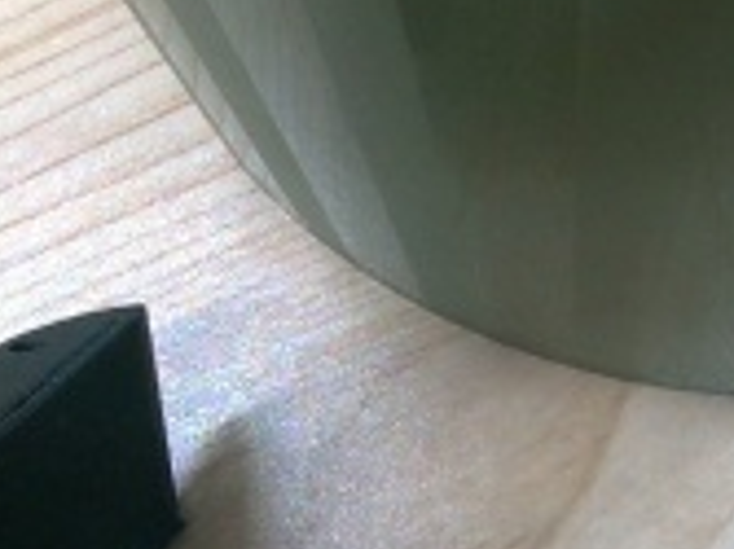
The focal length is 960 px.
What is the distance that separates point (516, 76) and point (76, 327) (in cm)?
4.5

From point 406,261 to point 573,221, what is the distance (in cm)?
2.7

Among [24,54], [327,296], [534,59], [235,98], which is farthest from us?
[24,54]

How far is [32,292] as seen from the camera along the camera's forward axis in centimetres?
11.5

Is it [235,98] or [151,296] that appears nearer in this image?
[235,98]

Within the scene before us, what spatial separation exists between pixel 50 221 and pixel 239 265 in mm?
23

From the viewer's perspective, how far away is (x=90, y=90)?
0.127m

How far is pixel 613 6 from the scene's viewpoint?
49 mm

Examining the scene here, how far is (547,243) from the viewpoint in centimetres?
7.5

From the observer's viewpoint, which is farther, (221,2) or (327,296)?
(327,296)

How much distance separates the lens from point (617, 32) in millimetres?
50

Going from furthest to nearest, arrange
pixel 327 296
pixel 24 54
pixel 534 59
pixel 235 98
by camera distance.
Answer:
1. pixel 24 54
2. pixel 327 296
3. pixel 235 98
4. pixel 534 59

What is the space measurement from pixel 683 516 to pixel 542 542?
0.047ft

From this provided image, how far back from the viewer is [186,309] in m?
0.110

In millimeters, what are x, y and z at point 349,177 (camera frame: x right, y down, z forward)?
(-1, -8, 85)

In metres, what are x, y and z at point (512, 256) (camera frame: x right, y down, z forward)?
(0.012, -0.001, 0.080)

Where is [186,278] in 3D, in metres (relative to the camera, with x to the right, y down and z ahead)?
(-0.019, 0.001, 0.112)

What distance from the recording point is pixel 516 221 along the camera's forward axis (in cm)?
7.5

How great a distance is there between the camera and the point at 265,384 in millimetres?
104

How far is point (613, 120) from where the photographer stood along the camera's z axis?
5.8 centimetres

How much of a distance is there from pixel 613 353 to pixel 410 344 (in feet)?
0.075

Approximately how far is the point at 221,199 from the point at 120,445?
0.137ft
